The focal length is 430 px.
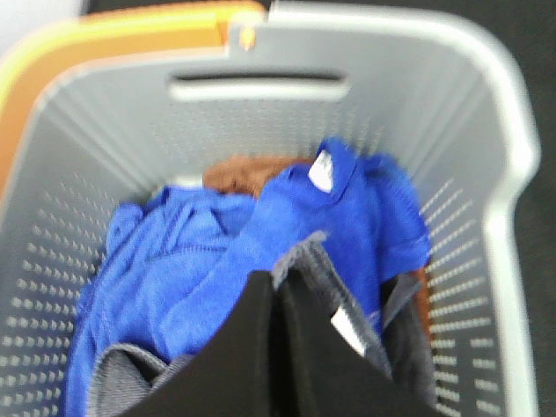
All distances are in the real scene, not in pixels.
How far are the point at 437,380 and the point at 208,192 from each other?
22.2 centimetres

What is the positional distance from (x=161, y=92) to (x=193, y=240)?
0.103 meters

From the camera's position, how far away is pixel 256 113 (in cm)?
29.5

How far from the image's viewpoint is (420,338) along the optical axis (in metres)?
0.310

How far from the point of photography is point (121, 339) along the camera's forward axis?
291 mm

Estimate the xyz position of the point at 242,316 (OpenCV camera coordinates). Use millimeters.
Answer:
(-7, 22, 92)

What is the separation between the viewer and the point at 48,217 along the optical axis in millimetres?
268

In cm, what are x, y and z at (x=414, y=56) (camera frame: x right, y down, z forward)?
(7.3, -8.1, 23.0)

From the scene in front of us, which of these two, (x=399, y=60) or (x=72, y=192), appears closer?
(x=399, y=60)

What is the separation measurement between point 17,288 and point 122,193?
120 mm

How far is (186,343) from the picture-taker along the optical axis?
0.278 metres

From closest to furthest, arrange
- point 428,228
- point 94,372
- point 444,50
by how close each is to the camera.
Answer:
point 444,50, point 94,372, point 428,228

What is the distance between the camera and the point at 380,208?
1.145ft

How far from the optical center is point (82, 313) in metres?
0.307

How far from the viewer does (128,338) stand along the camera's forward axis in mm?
291

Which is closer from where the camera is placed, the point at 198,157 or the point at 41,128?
the point at 41,128

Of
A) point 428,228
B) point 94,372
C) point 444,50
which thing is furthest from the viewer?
point 428,228

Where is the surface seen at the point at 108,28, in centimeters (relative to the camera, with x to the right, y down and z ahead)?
(-9.0, -9.5, 22.7)

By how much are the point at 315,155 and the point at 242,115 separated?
0.261ft

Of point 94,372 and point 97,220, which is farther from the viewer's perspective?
point 97,220

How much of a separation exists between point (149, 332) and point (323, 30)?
216 millimetres

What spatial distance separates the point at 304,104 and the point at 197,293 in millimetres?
140

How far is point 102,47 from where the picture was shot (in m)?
0.235
